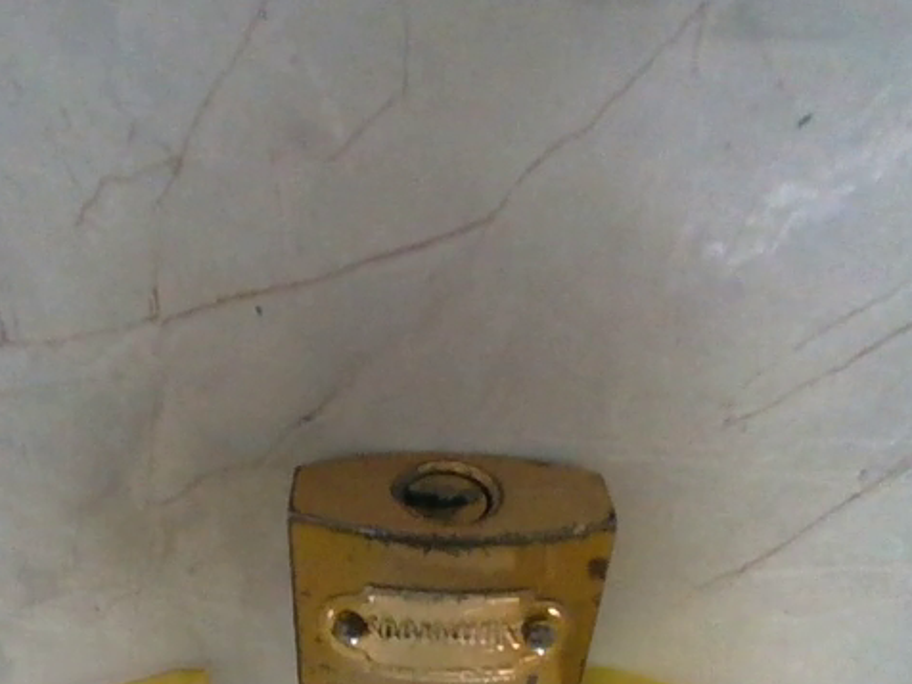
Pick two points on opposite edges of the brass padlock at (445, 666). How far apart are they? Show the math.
Physical size ≈ 2.9 cm
Endpoints: (297, 666), (583, 666)
Size in pixels = 583 − 297 = 286 px
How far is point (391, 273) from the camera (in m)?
0.065
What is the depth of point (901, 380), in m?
0.069
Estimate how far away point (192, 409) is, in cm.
7.3
